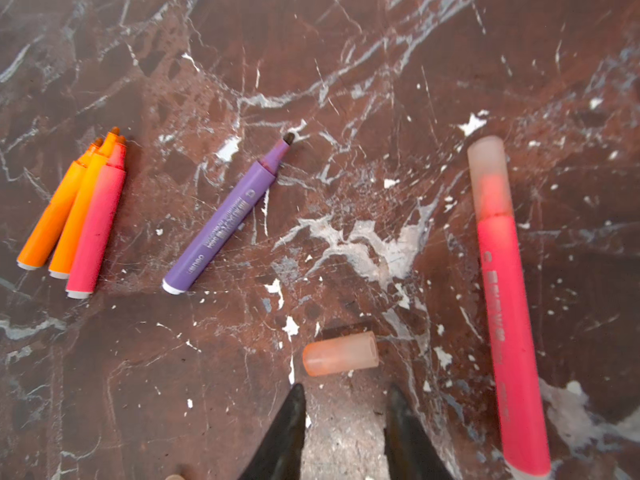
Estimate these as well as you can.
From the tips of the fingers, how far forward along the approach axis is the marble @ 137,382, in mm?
Roughly 66 millimetres.
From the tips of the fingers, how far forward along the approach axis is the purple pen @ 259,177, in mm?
Roughly 103 millimetres.
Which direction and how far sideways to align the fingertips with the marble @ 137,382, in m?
Probably 0.140 metres to the left.
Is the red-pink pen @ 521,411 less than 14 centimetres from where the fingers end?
Yes
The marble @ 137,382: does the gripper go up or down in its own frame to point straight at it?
Shift down.
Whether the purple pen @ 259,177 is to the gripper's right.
No
